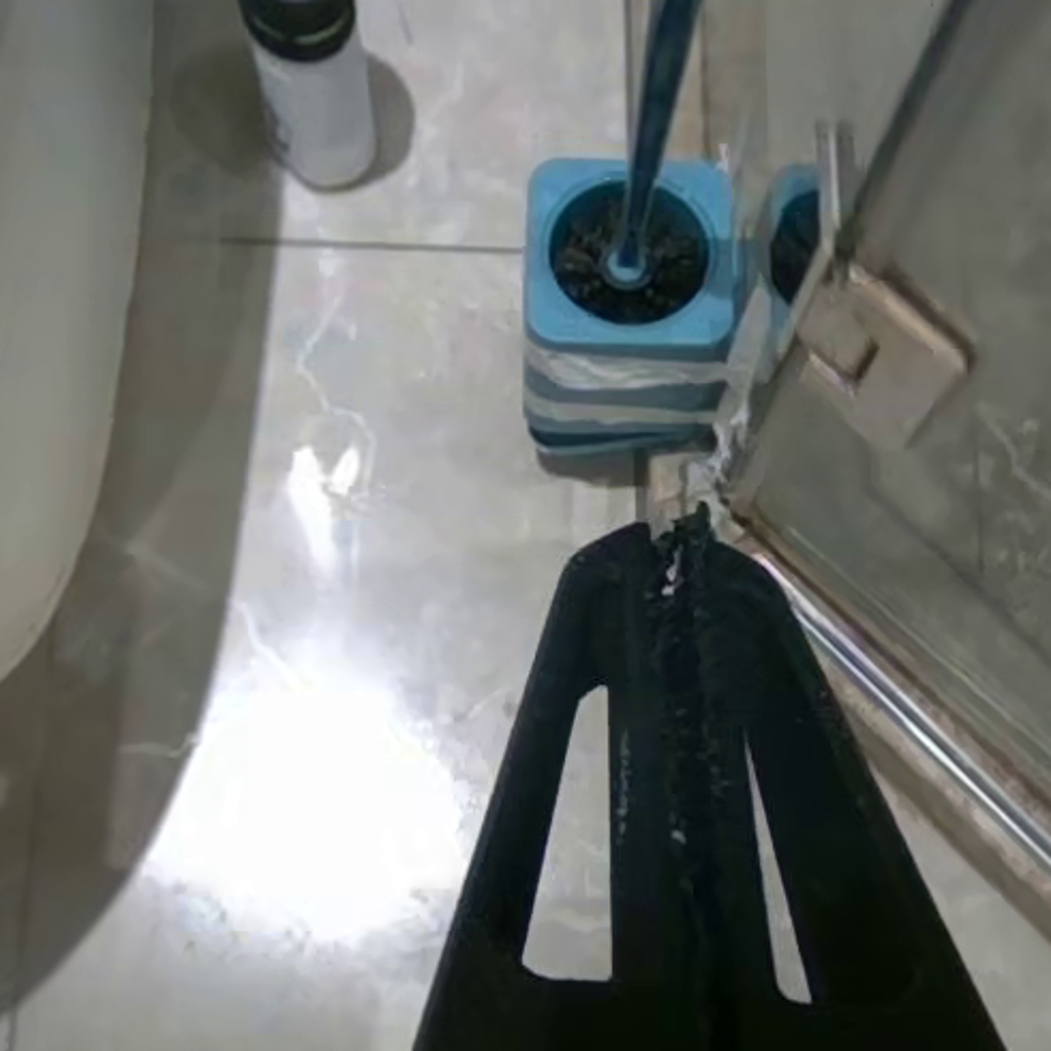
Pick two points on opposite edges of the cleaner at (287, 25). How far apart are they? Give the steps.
Real span ≈ 5.6 cm
Edges: (248, 34), (353, 12)
Apparent span = √((353 − 248)² + (34 − 12)²) = 107 px
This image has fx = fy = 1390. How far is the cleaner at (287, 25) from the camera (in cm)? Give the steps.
Distance from the camera = focal length × real span / apparent span = 1390 × 5.6 / 107 = 72.7 cm
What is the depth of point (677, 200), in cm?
68.8
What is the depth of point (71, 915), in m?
0.776
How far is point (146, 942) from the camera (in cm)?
77.4
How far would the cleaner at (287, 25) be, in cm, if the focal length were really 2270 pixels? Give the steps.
Distance from the camera = focal length × real span / apparent span = 2270 × 5.6 / 107 = 118.8 cm
